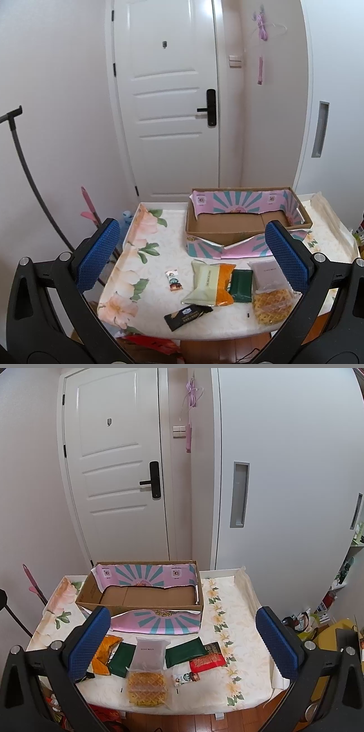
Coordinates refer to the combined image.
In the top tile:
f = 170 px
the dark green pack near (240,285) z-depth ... 12.6 inches
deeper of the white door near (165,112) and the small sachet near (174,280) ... the white door
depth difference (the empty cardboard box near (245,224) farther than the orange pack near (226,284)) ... 7.2 inches
